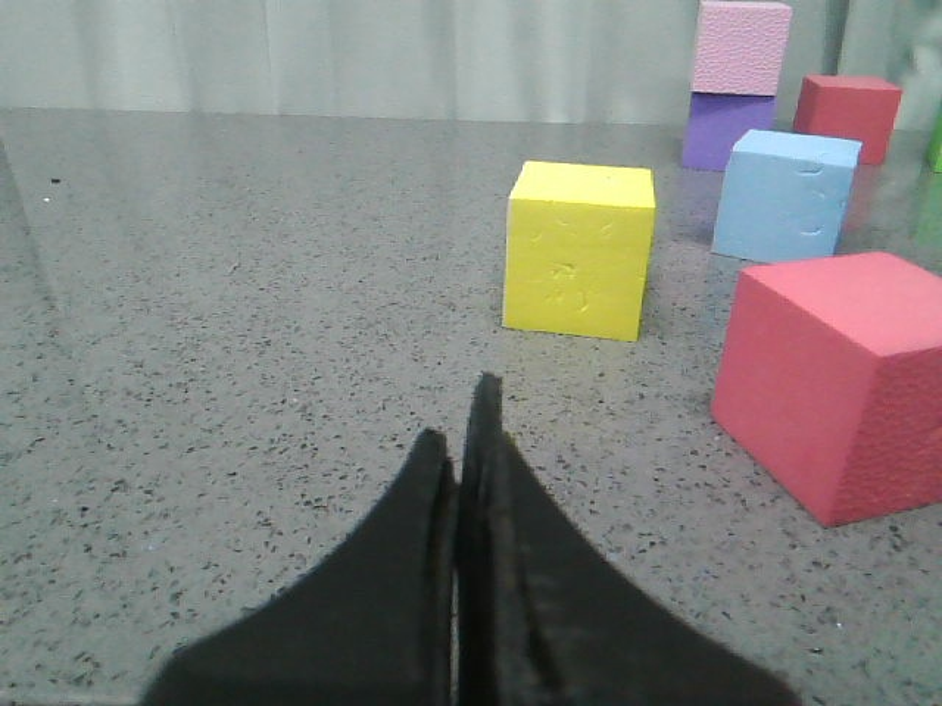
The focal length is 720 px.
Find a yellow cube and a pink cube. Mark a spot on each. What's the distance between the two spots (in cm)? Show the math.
Yellow cube: pixel (580, 219), depth: about 29.8 cm
Pink cube: pixel (829, 381), depth: about 20.7 cm
Gap in the image plane: about 8.2 cm
Depth gap = 29.8 - 20.7 = 9.1 cm
Total distance = sqrt(gap in the image plane^2 + depth gap^2) = sqrt(8.2^2 + 9.1^2) = 12.2 cm
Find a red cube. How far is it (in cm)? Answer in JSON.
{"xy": [839, 106], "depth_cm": 58.0}
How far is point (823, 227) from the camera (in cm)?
38.0
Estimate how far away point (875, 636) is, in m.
0.182
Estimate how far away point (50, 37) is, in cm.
71.2
